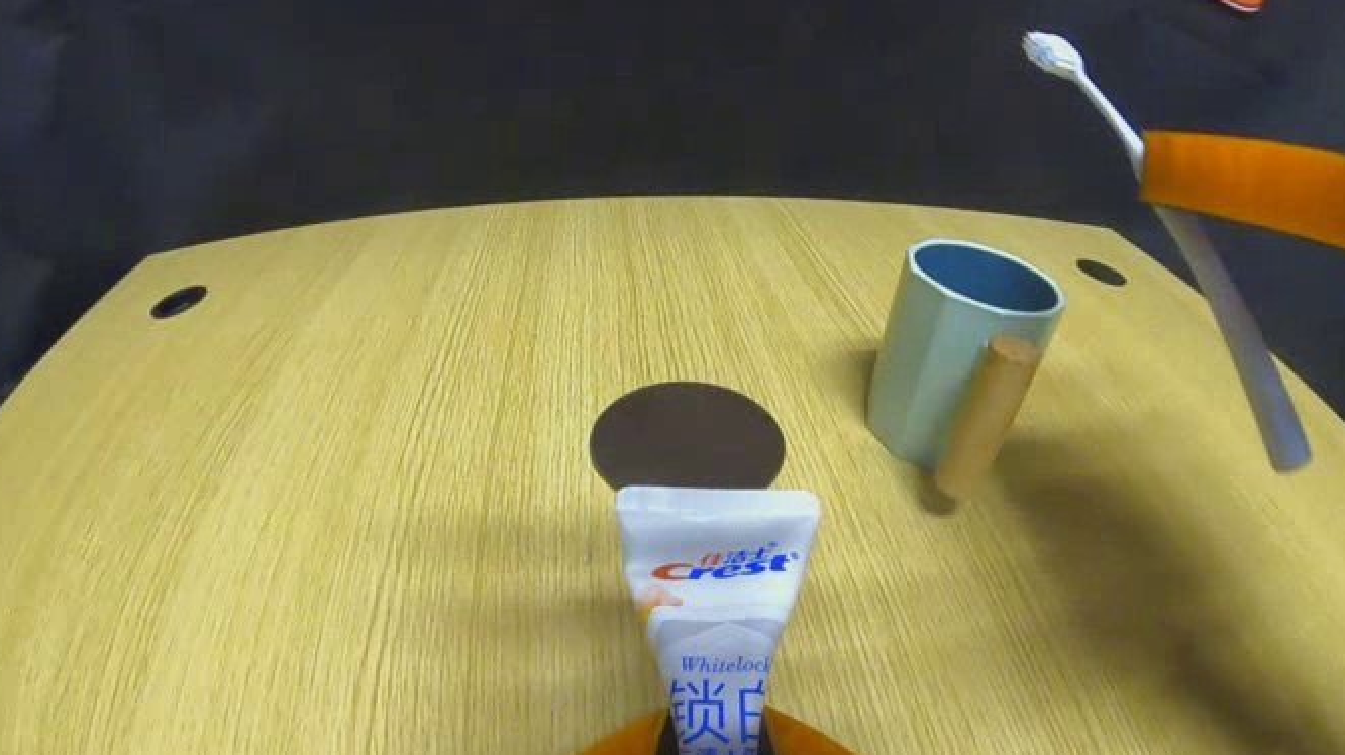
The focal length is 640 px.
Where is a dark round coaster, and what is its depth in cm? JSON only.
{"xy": [687, 435], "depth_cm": 30.2}
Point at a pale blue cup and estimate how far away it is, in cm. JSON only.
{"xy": [956, 338], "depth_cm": 24.4}
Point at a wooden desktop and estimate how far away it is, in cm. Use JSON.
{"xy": [269, 550], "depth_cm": 22.5}
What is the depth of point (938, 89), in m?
0.490
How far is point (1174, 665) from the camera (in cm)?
21.3
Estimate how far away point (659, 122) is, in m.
0.489
